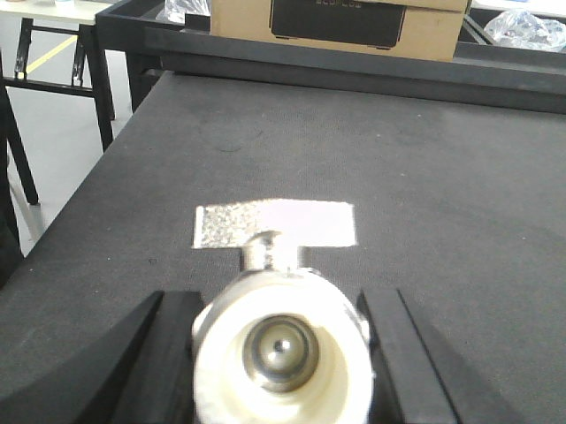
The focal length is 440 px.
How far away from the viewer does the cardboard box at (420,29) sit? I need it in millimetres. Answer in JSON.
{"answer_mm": 805}

